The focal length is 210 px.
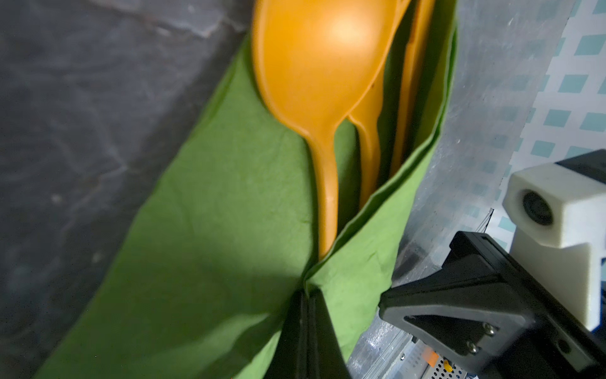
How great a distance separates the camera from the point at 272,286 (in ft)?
0.253

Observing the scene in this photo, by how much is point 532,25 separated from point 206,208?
348 mm

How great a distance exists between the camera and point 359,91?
0.063 metres

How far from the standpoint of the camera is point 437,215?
208 millimetres

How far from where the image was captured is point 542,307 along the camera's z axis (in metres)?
0.129

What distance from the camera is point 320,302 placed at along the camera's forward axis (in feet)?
0.275

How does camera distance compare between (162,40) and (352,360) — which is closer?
(162,40)

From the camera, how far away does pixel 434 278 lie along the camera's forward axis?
0.150m

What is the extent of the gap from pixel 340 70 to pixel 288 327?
77mm

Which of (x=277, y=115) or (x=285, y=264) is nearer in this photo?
(x=277, y=115)

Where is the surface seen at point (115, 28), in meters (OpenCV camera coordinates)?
(-0.033, -0.025, 0.036)

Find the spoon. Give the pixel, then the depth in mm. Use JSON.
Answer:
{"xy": [315, 65], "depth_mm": 54}

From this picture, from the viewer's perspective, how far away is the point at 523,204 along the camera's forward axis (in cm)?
12.6

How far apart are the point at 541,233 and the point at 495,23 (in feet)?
0.442

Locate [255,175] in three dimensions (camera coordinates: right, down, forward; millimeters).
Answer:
(-14, -2, 60)

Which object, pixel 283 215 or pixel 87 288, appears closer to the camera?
pixel 87 288

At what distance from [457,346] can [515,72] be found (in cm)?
27.2

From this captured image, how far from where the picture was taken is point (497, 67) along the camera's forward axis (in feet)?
0.608
